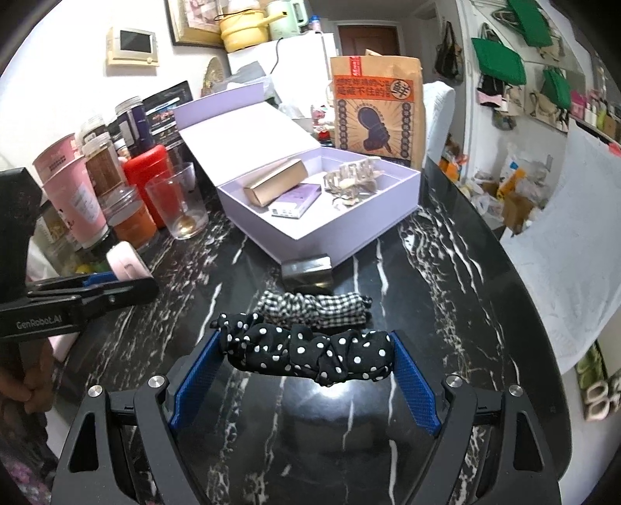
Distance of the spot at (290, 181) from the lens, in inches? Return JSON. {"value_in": 14.7}
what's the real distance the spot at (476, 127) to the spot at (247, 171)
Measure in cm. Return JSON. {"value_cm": 199.7}
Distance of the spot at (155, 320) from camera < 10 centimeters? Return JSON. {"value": false}
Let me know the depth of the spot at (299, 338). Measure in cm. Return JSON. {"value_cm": 10.1}
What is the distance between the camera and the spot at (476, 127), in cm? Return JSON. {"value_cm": 131.7}
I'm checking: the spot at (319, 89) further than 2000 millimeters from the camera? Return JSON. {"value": false}
